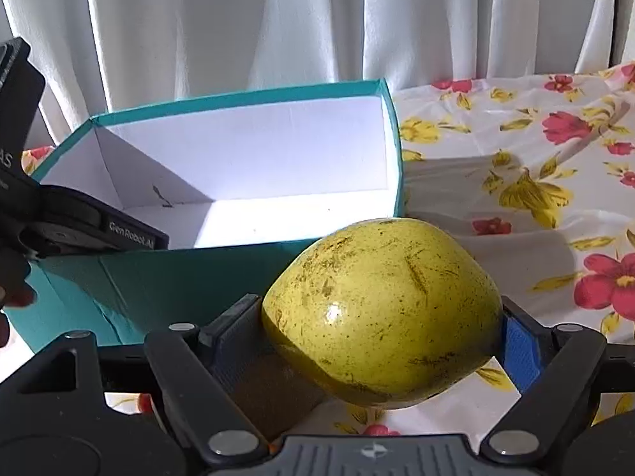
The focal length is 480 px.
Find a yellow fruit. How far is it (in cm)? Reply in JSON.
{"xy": [383, 311], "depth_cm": 10.4}
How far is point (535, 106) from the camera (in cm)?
56.8
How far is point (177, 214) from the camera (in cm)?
43.5
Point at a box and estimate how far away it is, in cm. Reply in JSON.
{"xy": [245, 178], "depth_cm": 43.5}
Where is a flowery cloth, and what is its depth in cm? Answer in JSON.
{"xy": [610, 199], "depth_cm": 40.3}
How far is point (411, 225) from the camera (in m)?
0.121
